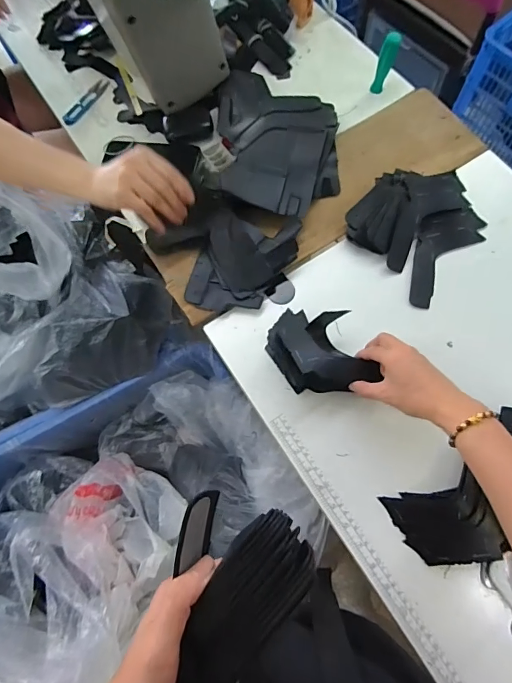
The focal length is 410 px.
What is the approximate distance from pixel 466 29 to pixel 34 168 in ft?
4.280

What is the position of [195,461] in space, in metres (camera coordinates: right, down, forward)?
(-0.113, 0.223, 0.758)

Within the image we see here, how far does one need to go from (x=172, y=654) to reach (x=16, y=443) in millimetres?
650

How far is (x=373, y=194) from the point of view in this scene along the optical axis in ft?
1.997

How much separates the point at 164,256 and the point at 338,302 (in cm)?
27.1

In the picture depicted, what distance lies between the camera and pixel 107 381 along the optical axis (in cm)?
75.0

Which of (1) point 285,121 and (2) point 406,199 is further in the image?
(1) point 285,121

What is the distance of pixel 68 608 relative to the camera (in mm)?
588

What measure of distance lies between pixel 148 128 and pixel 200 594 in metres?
0.739

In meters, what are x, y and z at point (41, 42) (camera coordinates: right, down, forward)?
(-0.441, -0.615, 0.841)

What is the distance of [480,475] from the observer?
0.356m

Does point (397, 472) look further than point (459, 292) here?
No

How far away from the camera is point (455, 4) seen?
119.1cm

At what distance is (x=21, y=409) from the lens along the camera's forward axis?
2.728 feet

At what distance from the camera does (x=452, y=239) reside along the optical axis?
615mm

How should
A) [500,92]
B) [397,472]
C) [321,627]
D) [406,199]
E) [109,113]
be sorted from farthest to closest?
[500,92]
[109,113]
[406,199]
[397,472]
[321,627]

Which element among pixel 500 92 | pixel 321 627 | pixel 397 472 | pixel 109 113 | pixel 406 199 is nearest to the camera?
pixel 321 627

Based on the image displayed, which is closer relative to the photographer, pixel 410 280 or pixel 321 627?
pixel 321 627

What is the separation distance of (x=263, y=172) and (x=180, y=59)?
0.735 ft

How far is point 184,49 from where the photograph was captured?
24.73 inches

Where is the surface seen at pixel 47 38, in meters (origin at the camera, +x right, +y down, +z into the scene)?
(-0.425, -0.618, 0.832)

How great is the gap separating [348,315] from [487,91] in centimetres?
103.9

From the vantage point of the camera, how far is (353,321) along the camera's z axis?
0.586 metres
